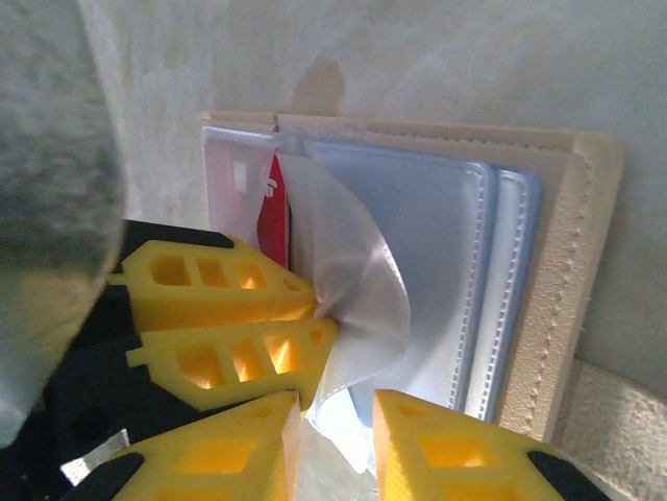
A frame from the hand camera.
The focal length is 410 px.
I want to know how far pixel (365, 282) is from the camera. Give it in centimeters.

10.9

I want to know how far pixel (548, 45) is from the camera. Give it in centimeters.

7.2

I want to know how far pixel (205, 142) is from the camera. Give it in centimeters.

16.9

